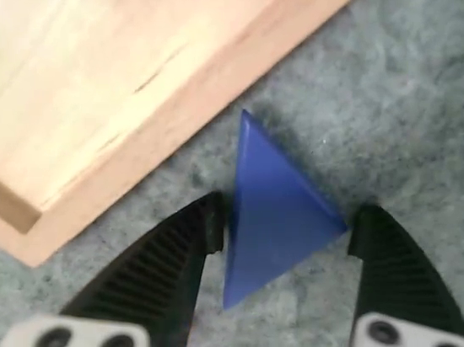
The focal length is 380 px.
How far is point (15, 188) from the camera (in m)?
0.11
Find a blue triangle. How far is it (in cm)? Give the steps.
Position in the image: (271, 210)
Endpoints: (232, 209), (343, 220)
Size in the image = sqrt((343 - 232)^2 + (220 - 209)^2) = 112 px
True size ≈ 3.2 cm
Depth = focal length * true size / size in the image = 380 * 3.2 / 112 = 10.9 cm
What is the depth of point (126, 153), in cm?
10.1
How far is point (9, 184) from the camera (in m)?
0.11
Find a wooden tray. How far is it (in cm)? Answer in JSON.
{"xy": [229, 85], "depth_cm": 9.2}
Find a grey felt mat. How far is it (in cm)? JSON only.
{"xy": [430, 68], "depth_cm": 9.9}
